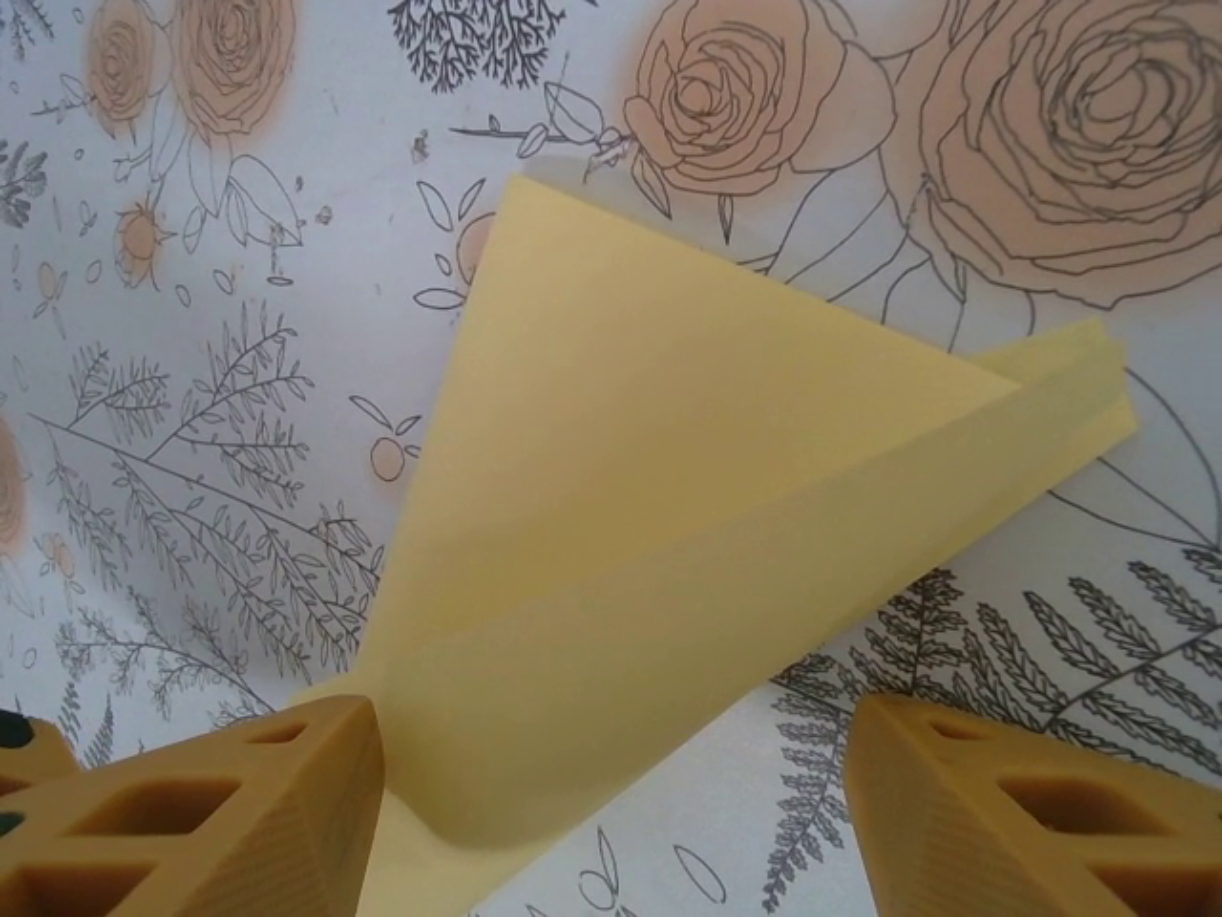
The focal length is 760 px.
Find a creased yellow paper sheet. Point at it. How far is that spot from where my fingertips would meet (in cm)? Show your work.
Where the fingertips would meet: at (617, 731), depth ≈ 9.4 cm
Creased yellow paper sheet: at (690, 467), depth ≈ 9.7 cm
Forward = object depth − fingertip depth = 9.7 − 9.4 = 0.3 cm
Right of the fingertips ≈ 0.9 cm
Down from the fingertips ≈ -3.3 cm
Distance = √(forward² + right² + down²) = √(0.3² + 0.9² + (-3.3)²) = 3.4 cm
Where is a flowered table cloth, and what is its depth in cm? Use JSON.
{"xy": [252, 186], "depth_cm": 14.5}
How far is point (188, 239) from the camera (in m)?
0.159
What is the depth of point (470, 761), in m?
0.099
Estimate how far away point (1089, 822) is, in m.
0.072
